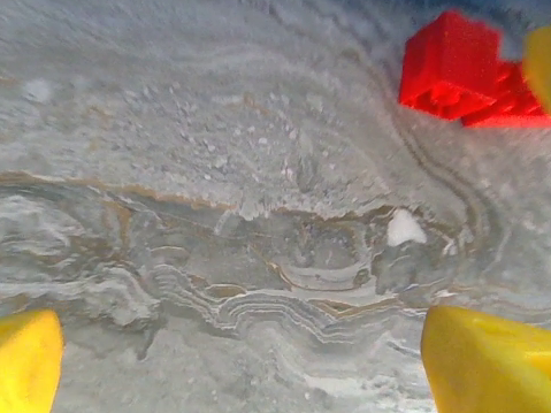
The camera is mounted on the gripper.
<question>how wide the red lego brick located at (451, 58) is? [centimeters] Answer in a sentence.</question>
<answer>It's about 4.3 cm across.</answer>
